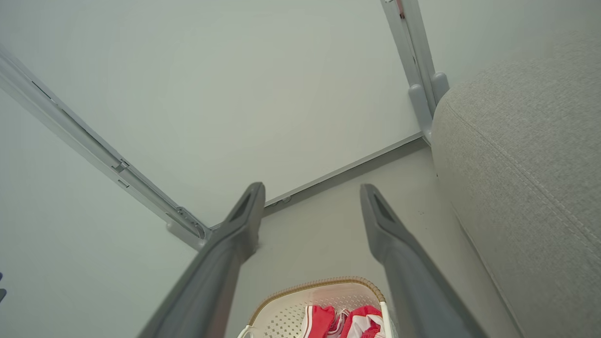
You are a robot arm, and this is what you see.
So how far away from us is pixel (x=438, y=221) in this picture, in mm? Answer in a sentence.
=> It's 587 millimetres away.
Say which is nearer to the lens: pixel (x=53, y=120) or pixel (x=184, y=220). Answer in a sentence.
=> Pretty sure it's pixel (x=53, y=120).
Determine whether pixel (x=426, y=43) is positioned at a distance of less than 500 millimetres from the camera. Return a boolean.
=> False
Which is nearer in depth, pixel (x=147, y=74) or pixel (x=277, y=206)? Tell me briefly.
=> Closer: pixel (x=147, y=74)
